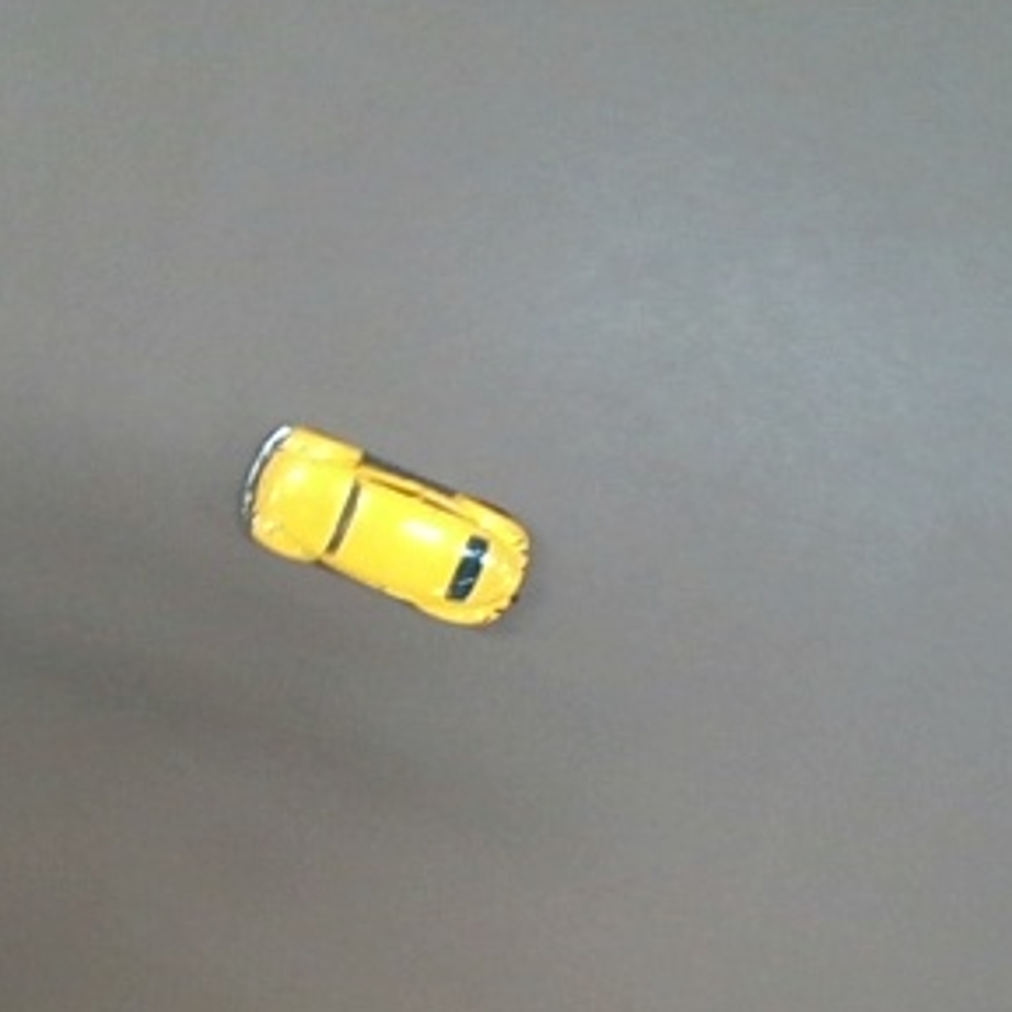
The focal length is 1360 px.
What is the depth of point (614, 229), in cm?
50.1
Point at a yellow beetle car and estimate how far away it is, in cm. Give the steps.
Pixel: (323, 502)
Endpoints: (249, 472), (519, 581)
Size in the image = √((519 - 249)² + (581 - 472)²) = 291 px
Real size ≈ 10.8 cm
Distance = focal length · real size / size in the image = 1360 · 10.8 / 291 = 50.5 cm
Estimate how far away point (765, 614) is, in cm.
52.8
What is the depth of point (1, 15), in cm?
49.8
